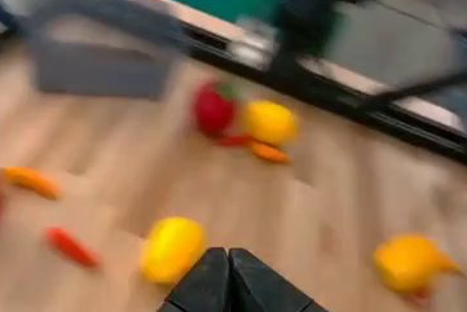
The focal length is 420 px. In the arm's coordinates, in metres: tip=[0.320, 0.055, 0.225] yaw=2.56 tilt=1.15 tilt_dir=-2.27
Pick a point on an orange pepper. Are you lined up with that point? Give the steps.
Orange pepper: at (22, 175)
Going straight down, the gripper lands: below the picture
Gap right in the picture ≈ -0.125 m
Gap up in the picture ≈ 0.234 m
Picture right, in the arm's axes = (cos(yaw), sin(yaw)) = (cos(2.56), sin(2.56)) = (-0.836, 0.549)
Picture up, in the arm's axes = (-sin(yaw), cos(yaw)) = (-0.549, -0.836)
Move = gap right × picture right + gap up × picture up = -0.125 × (-0.836, 0.549) + 0.234 × (-0.549, -0.836) = (-0.024, -0.264) m
Goal = tip + move = (0.320, 0.055) + (-0.024, -0.264) = (0.296, -0.209) m
Length of the move = √((-0.024)² + (-0.264)²) = 0.265 m
Lined up (within 0.02 m)? 0.265 ≥ 0.02, so no
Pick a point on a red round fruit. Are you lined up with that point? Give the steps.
Red round fruit: at (214, 106)
Going straight down, the gripper lands: below the picture
Gap right in the picture ≈ 0.061 m
Gap up in the picture ≈ 0.373 m
Picture right, in the arm's axes = (cos(yaw), sin(yaw)) = (cos(2.56), sin(2.56)) = (-0.836, 0.549)
Picture up, in the arm's axes = (-sin(yaw), cos(yaw)) = (-0.549, -0.836)
Move = gap right × picture right + gap up × picture up = 0.061 × (-0.836, 0.549) + 0.373 × (-0.549, -0.836) = (-0.256, -0.278) m
Goal = tip + move = (0.320, 0.055) + (-0.256, -0.278) = (0.064, -0.223) m
Length of the move = √((-0.256)² + (-0.278)²) = 0.378 m
Lined up (within 0.02 m)? 0.378 ≥ 0.02, so no
